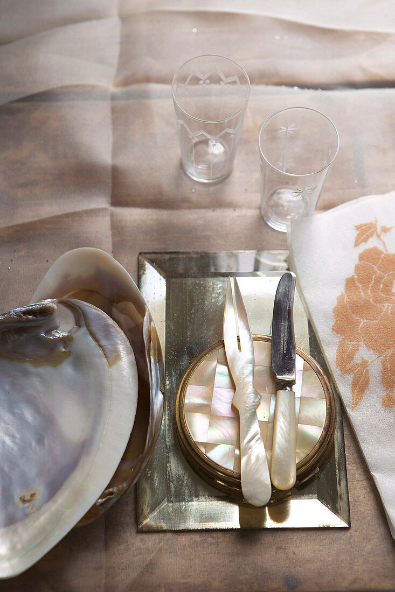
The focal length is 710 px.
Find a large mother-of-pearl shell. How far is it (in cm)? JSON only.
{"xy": [140, 335], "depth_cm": 36.4}
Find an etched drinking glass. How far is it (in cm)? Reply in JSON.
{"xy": [209, 114], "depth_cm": 47.2}
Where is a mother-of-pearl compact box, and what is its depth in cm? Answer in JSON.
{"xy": [222, 416], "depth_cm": 36.8}
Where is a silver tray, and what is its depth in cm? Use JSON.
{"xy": [182, 341], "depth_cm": 40.5}
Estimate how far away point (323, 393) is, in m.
0.376
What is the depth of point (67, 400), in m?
0.351
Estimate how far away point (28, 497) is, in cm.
33.0
